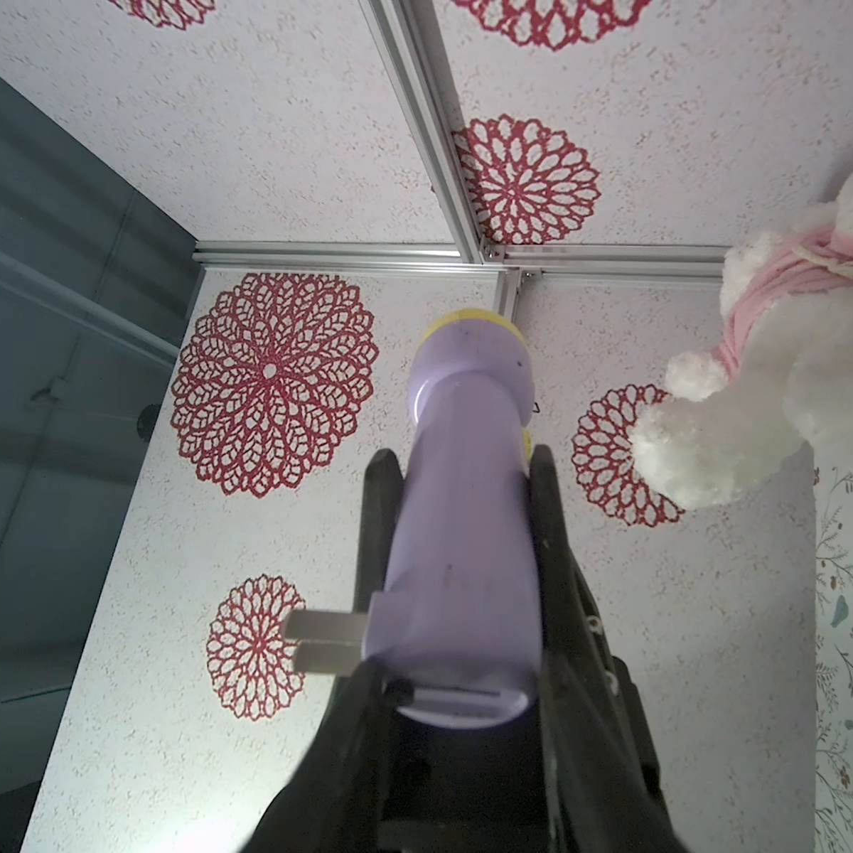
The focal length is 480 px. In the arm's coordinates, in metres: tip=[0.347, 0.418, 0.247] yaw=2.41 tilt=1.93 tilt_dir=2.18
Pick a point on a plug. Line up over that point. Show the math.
Plug: pixel (320, 642)
Going straight down, the gripper lands at: (475, 693)
Gap right in the picture ≈ -0.004 m
Gap up in the picture ≈ -0.004 m
Picture right, in the arm's axes = (cos(yaw), sin(yaw)) = (cos(2.41), sin(2.41)) = (-0.744, 0.668)
Picture up, in the arm's axes = (-sin(yaw), cos(yaw)) = (-0.668, -0.744)
Move = gap right × picture right + gap up × picture up = -0.004 × (-0.744, 0.668) + (-0.004) × (-0.668, -0.744) = (0.006, 0.000) m
New position = tip + move = (0.347, 0.418) + (0.006, 0.000) = (0.353, 0.418) m
Length of the move = √(0.006² + 0.000²) = 0.006 m
Already lined up (within 0.02 m)? 0.006 < 0.02, so yes
